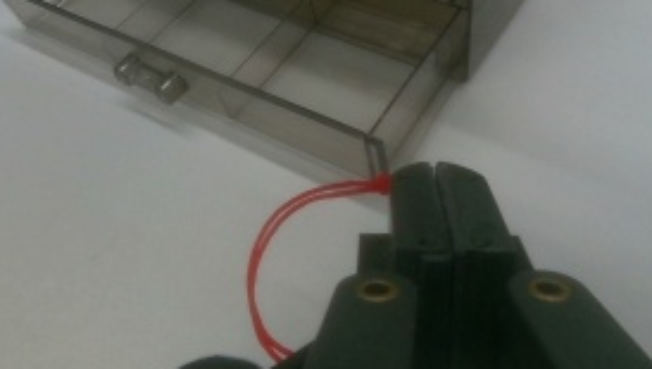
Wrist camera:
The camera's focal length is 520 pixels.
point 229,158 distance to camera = 22 cm
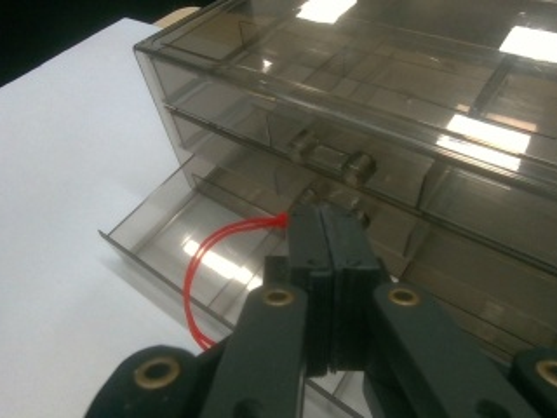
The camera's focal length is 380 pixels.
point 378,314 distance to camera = 7 cm
